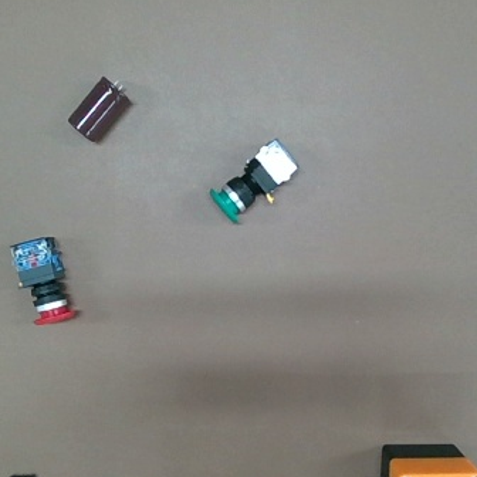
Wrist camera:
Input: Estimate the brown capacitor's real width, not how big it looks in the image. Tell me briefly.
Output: 3 cm
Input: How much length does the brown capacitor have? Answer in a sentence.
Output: I'd guess 5 cm.
